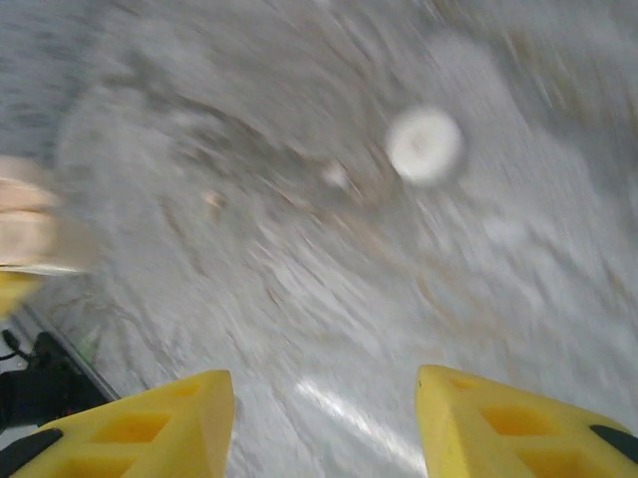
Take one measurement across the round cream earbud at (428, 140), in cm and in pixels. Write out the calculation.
Actual span: about 4.9 cm
Opposite edges: (397, 171), (451, 118)
Apparent span = sqrt((451 - 397)^2 + (171 - 118)^2) = 76 px
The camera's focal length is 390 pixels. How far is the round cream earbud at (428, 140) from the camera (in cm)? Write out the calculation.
Distance from the camera = focal length * actual span / apparent span = 390 * 4.9 / 76 = 25.1 cm
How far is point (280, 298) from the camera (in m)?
0.33
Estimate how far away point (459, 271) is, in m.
0.25
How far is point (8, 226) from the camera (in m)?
0.17
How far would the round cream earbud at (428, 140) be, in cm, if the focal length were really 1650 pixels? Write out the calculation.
Distance from the camera = focal length * actual span / apparent span = 1650 * 4.9 / 76 = 106.4 cm
